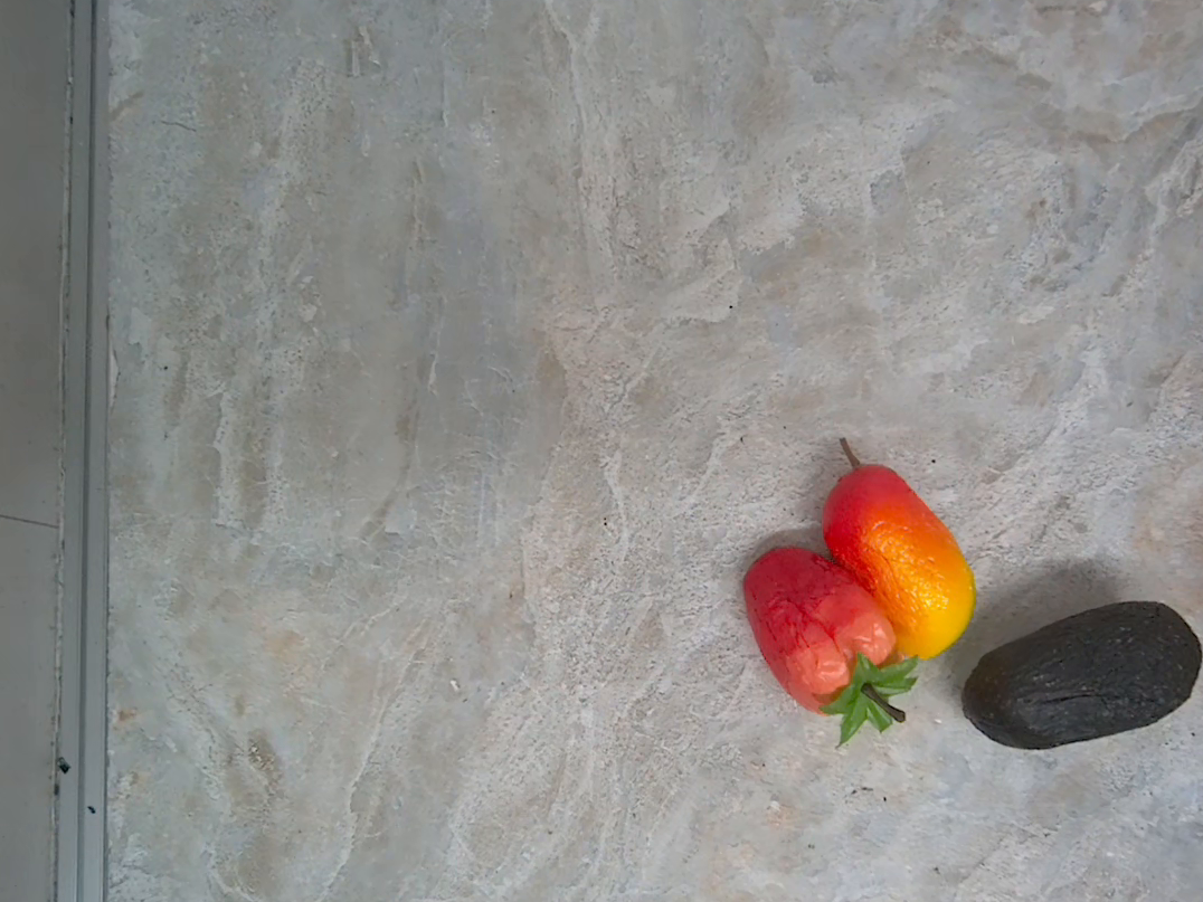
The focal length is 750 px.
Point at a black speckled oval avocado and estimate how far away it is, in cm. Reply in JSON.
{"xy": [1106, 671], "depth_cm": 31.7}
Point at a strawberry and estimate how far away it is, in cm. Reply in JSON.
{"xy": [823, 633], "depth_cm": 32.6}
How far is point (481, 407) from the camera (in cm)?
36.4
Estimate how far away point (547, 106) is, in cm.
37.1
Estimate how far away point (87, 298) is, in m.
0.397
